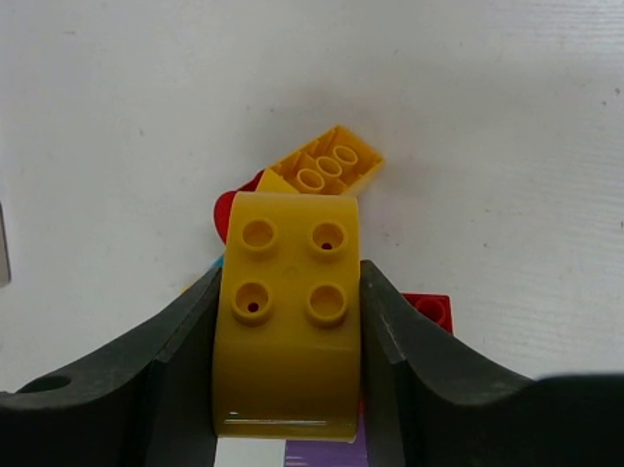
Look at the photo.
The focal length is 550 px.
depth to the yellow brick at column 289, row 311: 0.122 m
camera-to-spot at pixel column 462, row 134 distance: 0.260 m
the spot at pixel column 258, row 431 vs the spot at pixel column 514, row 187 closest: The spot at pixel column 258, row 431
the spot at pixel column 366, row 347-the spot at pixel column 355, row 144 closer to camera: The spot at pixel column 366, row 347
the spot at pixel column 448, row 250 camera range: 0.280 m
